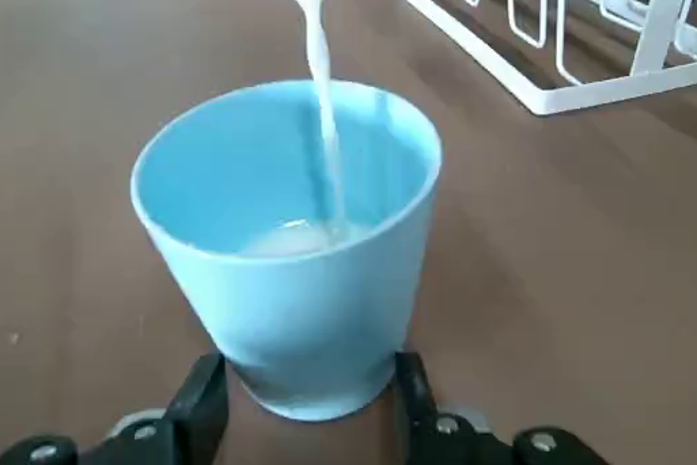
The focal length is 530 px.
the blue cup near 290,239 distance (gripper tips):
0.042 m
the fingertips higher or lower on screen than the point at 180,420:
higher
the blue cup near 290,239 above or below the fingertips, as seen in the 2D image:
above
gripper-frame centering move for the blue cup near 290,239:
left by 0.009 m; up by 0.035 m
